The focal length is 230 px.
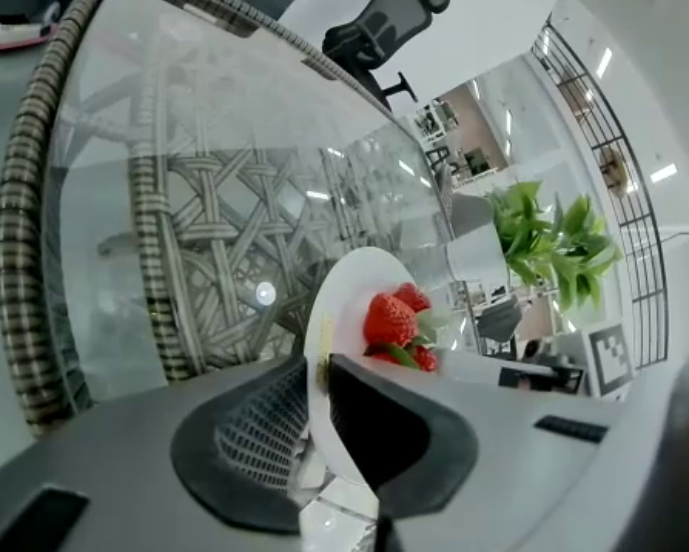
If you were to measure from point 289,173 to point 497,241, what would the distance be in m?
0.38

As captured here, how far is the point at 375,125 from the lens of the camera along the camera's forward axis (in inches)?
11.82

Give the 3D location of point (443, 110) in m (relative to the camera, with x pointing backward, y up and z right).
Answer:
(-4.586, 3.869, 2.477)

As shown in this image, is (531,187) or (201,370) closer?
(201,370)

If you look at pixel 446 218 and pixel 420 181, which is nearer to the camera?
pixel 420 181

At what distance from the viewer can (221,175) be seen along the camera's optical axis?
0.10 m

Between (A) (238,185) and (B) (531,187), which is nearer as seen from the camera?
(A) (238,185)

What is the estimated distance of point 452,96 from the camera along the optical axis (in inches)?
172.69

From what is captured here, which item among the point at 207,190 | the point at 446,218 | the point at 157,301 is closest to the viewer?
the point at 157,301

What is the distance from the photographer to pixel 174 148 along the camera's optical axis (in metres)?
0.08

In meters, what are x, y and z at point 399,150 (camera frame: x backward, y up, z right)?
(-0.374, 0.220, 0.103)

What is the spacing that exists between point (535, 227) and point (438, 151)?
87.87 inches

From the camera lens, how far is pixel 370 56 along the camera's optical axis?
111.3 centimetres

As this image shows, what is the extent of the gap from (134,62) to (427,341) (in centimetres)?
24.1

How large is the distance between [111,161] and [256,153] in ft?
0.27

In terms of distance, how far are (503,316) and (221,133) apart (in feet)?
7.62

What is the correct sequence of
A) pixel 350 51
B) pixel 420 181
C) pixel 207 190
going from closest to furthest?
pixel 207 190 → pixel 420 181 → pixel 350 51

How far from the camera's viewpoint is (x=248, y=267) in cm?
10.7

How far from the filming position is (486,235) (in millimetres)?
385

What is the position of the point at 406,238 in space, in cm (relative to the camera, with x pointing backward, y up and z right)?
(-29.5, 4.8, 8.0)

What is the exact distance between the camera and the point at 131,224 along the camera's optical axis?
6.2 centimetres

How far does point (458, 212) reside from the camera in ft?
4.46

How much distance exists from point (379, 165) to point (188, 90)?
237mm
